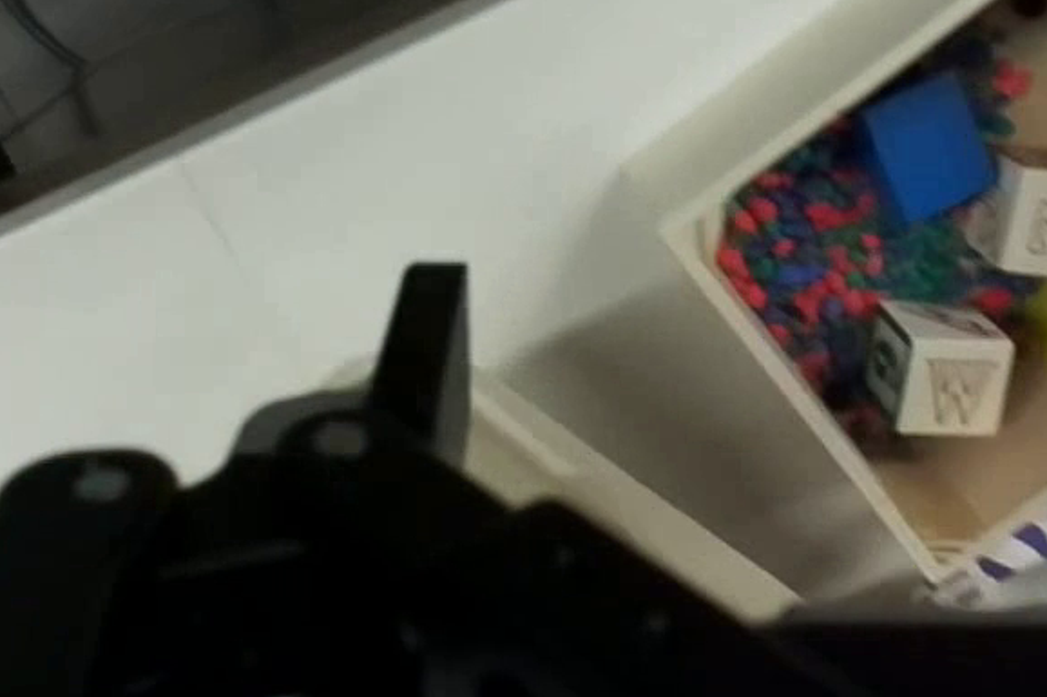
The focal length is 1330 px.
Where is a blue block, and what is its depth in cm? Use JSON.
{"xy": [928, 156], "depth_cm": 36.5}
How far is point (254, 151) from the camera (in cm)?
37.2
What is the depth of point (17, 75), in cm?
125.0
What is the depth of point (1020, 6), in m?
0.376
